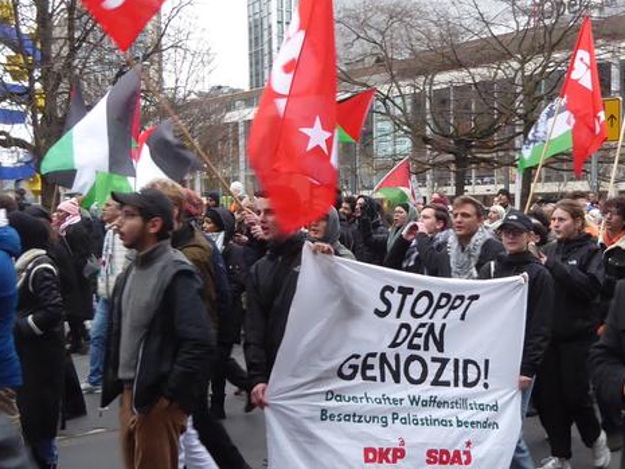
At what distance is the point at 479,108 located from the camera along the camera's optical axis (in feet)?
96.3

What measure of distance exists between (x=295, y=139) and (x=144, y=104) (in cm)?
2093

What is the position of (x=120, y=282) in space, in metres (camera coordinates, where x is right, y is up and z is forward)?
(-0.89, -0.23, 4.37)

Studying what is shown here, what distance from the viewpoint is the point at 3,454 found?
1437mm

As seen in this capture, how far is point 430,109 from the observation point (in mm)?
28133

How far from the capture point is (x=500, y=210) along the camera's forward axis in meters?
11.1

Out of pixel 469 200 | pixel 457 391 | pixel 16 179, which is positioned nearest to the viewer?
pixel 457 391

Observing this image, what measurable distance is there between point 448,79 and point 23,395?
86.5 feet

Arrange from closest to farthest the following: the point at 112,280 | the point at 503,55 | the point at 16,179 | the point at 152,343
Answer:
the point at 152,343, the point at 112,280, the point at 16,179, the point at 503,55

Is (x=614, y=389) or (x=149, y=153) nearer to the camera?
(x=614, y=389)

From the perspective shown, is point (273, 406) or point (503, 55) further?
point (503, 55)

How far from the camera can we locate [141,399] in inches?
159

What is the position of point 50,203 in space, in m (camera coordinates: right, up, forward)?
(-5.88, 0.66, 21.44)

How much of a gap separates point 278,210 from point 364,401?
1.09 metres

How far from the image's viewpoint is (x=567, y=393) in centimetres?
609

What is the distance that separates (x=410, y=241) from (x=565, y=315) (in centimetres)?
296

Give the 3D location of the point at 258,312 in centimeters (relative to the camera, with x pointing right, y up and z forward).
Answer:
(-27, -39, 465)

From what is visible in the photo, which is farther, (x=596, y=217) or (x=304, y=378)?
(x=596, y=217)

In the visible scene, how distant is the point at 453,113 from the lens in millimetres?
28415

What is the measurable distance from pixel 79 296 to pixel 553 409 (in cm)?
577

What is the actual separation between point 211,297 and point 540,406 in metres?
2.41

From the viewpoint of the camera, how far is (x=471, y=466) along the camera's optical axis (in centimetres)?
481

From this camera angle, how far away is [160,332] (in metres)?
4.12
